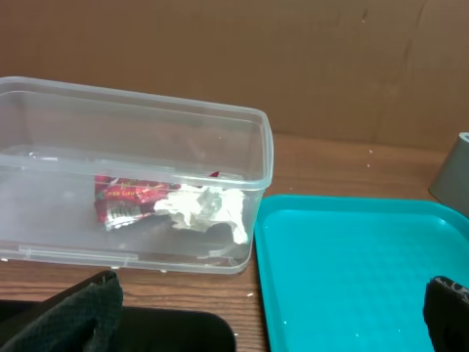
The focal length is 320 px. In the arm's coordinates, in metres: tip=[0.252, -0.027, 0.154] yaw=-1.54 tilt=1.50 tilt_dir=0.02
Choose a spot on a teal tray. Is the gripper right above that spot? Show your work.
Teal tray: pixel (353, 252)
Spot straight below the gripper: below the picture
Offset right in the picture ≈ 0.119 m
Offset up in the picture ≈ 0.205 m
Picture right, in the arm's axes = (cos(yaw), sin(yaw)) = (cos(-1.54), sin(-1.54)) = (0.031, -1.000)
Picture up, in the arm's axes = (-sin(yaw), cos(yaw)) = (1.000, 0.031)
Move = offset right · picture right + offset up · picture up = 0.119 · (0.031, -1.000) + 0.205 · (1.000, 0.031) = (0.209, -0.113) m
New position = tip + move = (0.252, -0.027) + (0.209, -0.113) = (0.461, -0.140) m
Length of the move = √(0.209² + (-0.113)²) = 0.238 m
Lined up (within 0.02 m)? 0.238 ≥ 0.02, so no
